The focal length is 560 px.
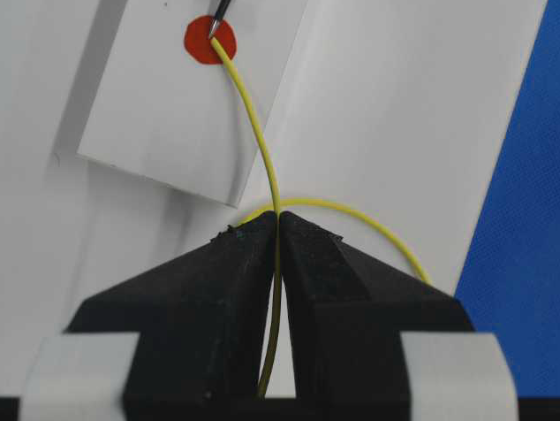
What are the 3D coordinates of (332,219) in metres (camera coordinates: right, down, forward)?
(0.019, 0.003, 0.207)

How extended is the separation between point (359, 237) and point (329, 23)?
3.11 inches

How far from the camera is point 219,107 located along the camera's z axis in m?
0.182

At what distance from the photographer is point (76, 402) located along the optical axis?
63 millimetres

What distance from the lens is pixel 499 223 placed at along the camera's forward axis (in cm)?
22.4

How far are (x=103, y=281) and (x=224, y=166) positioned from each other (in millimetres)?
61

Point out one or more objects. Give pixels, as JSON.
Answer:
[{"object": "solder", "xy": [266, 160]}, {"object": "iron", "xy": [220, 11]}]

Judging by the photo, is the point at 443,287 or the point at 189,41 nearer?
the point at 189,41

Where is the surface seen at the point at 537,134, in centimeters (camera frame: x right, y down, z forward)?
(10.2, -3.0, 22.4)

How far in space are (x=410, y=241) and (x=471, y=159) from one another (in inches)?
1.51

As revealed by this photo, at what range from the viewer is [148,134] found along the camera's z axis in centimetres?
18.0

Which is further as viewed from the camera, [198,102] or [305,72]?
[305,72]

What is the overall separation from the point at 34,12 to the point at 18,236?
77 millimetres

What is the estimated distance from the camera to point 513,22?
21.1cm

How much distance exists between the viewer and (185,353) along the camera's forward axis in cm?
6.8

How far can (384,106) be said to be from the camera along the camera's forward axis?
20.7 cm

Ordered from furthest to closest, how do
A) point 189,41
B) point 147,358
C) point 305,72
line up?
1. point 305,72
2. point 189,41
3. point 147,358

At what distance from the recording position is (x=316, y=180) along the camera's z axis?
20.6cm
